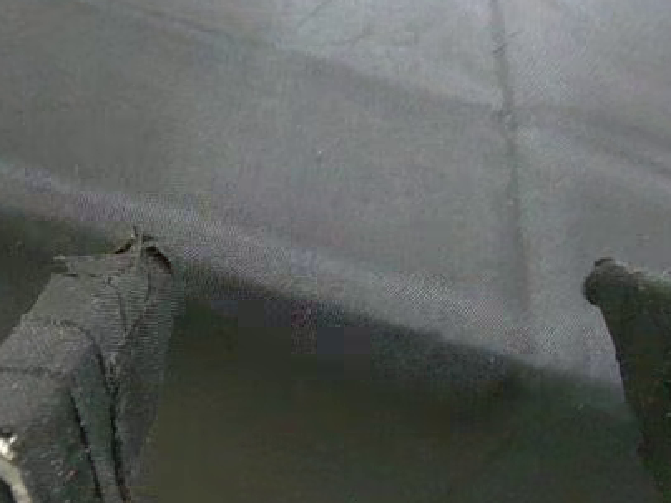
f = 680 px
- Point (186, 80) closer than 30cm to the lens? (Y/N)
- Y
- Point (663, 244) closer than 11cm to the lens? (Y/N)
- N
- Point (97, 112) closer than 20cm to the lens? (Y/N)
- Y
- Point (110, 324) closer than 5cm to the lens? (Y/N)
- N
